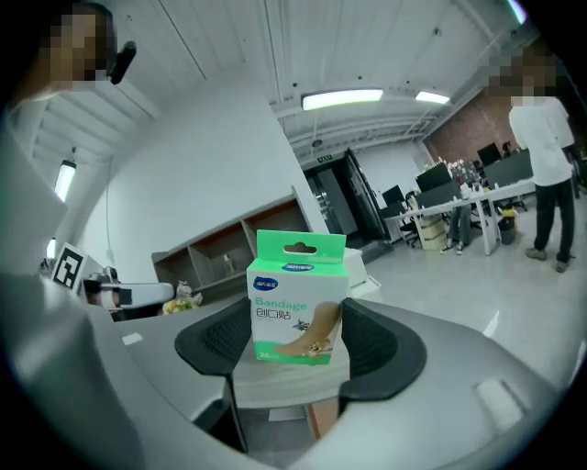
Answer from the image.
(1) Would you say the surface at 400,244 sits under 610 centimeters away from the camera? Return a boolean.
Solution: True
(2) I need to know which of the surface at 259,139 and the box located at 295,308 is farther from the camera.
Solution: The surface at 259,139.
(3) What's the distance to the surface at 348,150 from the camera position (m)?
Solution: 2.822 meters.
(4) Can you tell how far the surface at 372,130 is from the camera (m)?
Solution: 2.676 meters.
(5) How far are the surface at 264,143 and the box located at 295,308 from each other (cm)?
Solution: 85.9 centimeters.
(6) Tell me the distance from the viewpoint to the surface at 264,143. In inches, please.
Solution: 28.0 inches.
